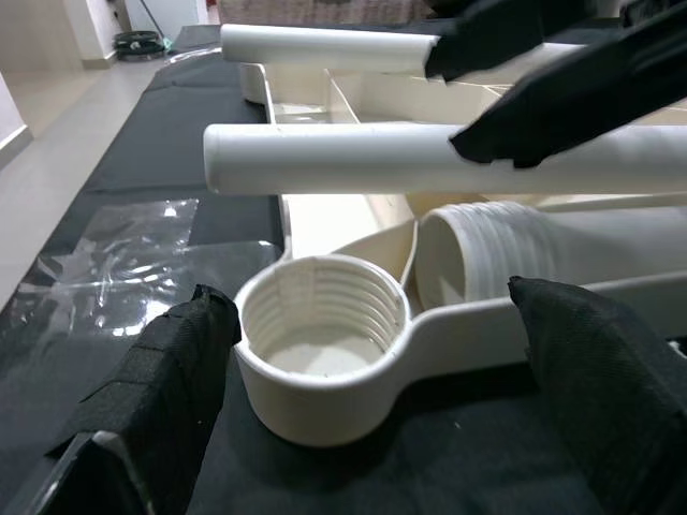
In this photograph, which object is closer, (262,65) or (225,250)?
(225,250)

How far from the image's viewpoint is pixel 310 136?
158mm

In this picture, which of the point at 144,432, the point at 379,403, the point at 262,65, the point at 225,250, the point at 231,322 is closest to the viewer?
the point at 144,432

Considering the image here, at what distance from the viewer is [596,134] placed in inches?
4.95

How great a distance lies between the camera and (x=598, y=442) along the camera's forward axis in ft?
0.236

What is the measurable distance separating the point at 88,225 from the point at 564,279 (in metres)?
0.254

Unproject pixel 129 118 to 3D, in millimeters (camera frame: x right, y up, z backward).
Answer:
(-199, 128, -399)

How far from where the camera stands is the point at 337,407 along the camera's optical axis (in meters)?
0.129

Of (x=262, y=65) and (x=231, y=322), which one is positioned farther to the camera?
(x=262, y=65)

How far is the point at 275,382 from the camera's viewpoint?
0.124m

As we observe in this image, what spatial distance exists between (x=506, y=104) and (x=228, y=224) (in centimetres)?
17.9

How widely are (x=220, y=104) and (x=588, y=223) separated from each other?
36.2 cm

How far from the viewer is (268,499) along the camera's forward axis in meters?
0.133

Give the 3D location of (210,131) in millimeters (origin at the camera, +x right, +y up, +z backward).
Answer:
(-49, 45, -156)

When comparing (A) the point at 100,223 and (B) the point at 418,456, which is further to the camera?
(A) the point at 100,223

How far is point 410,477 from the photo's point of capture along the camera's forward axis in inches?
5.50

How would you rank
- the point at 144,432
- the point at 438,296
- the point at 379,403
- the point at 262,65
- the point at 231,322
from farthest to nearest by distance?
the point at 262,65, the point at 438,296, the point at 379,403, the point at 231,322, the point at 144,432

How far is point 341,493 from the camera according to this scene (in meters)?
0.136

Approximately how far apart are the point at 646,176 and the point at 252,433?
180mm

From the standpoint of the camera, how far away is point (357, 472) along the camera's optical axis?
141 mm

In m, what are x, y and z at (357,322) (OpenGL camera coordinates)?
(0.004, -0.025, -0.171)

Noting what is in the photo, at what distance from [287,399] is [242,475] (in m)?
0.033

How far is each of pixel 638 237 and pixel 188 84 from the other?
45.8 centimetres
